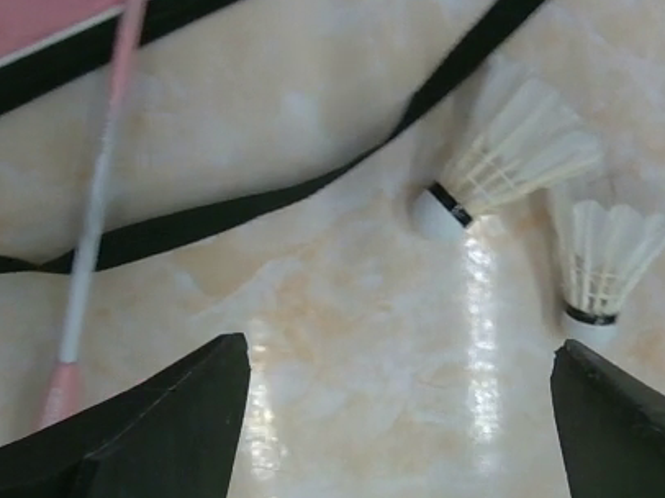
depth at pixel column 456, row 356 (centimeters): 31.7
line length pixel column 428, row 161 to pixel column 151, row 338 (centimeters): 15.1
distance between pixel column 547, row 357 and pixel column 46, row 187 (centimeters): 25.0
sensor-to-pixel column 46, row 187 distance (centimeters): 27.9
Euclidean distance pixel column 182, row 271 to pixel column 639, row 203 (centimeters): 23.4
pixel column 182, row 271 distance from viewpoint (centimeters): 29.2
